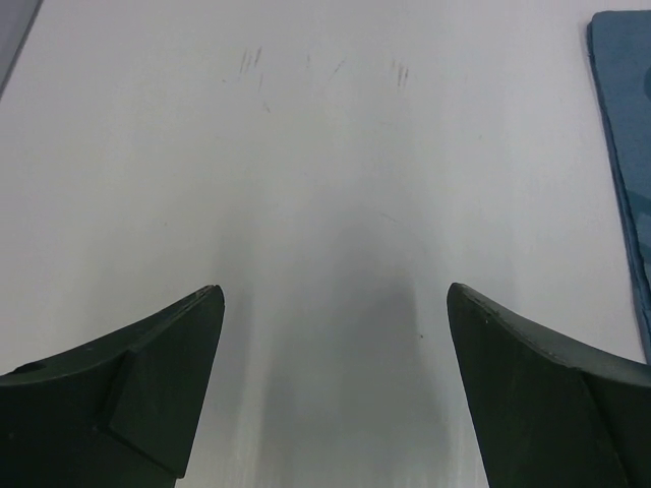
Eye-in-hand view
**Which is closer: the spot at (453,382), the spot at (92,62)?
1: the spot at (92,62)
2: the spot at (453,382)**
2: the spot at (453,382)

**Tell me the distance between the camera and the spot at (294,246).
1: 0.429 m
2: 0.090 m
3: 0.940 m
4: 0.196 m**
4: 0.196 m

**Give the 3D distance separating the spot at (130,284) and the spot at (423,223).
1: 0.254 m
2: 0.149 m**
2: 0.149 m

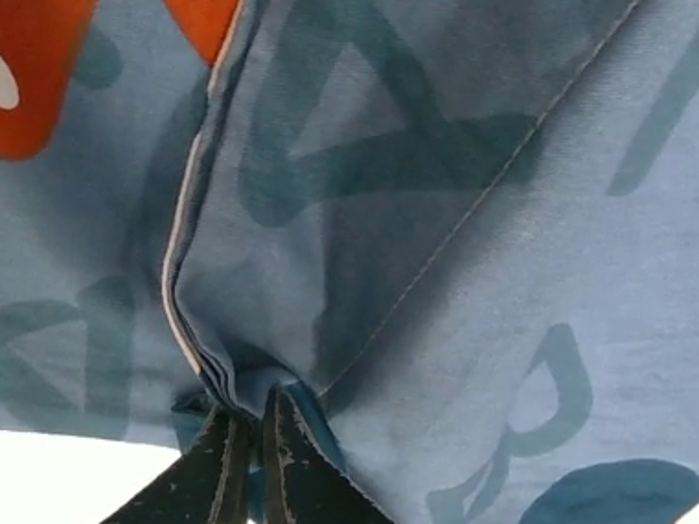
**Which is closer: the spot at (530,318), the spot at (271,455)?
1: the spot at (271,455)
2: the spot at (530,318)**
1: the spot at (271,455)

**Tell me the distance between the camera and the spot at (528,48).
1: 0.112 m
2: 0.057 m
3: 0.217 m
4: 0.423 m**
1: 0.112 m

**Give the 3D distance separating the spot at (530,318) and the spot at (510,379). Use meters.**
0.017 m.

